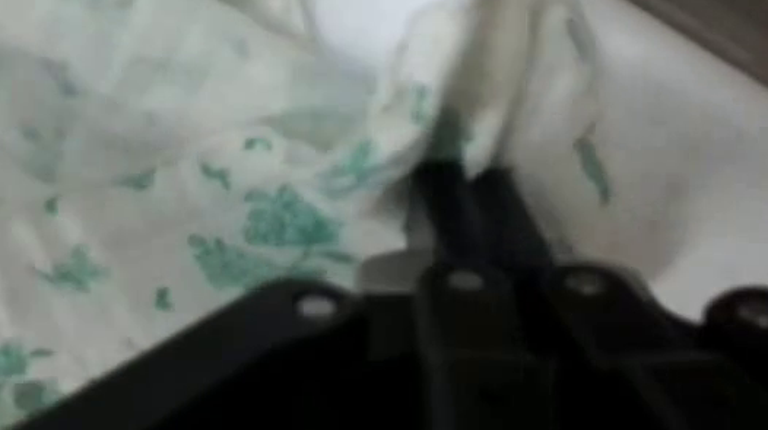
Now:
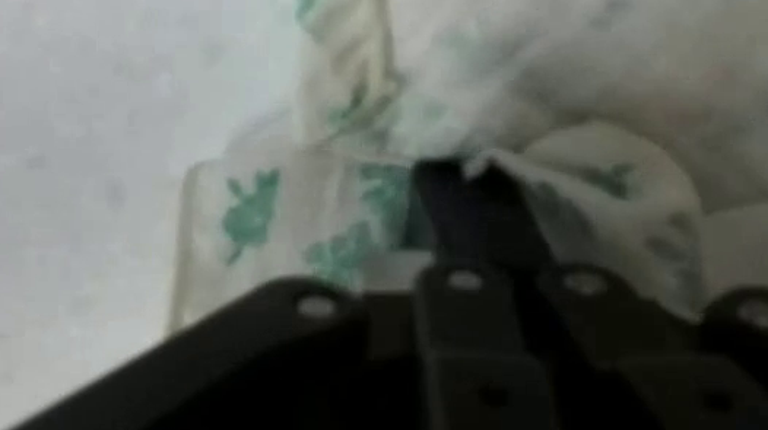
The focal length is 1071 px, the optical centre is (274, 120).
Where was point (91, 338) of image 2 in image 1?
hidden
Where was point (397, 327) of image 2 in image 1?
on the gripper
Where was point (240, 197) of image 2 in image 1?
hidden
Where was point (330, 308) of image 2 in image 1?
on the gripper
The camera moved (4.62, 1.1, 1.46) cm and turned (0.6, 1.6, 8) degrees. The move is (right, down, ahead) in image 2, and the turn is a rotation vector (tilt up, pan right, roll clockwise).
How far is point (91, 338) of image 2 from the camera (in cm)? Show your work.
In image 1: hidden, so can't triangulate
Estimated depth ≈ 19.8 cm
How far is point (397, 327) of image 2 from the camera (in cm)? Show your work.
In image 1: it moves with the camera, so can't triangulate
Estimated depth ≈ 12.7 cm
